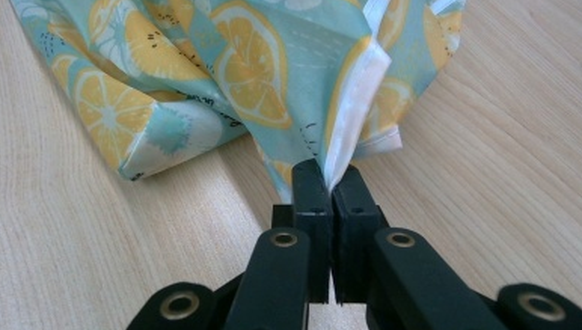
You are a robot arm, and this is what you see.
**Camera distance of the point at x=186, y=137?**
The point at x=186, y=137 appears at a camera distance of 13.9 cm.

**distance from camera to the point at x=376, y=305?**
The point at x=376, y=305 sits 7.3 cm from the camera.

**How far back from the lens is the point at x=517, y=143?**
The point at x=517, y=143 lies at roughly 18.1 cm from the camera.

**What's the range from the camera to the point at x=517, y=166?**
Measured from the camera, the point at x=517, y=166 is 17.3 cm away.

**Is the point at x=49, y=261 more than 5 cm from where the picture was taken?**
Yes.

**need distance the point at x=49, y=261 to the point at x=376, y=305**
Between the point at x=49, y=261 and the point at x=376, y=305, the distance is 12.3 cm.

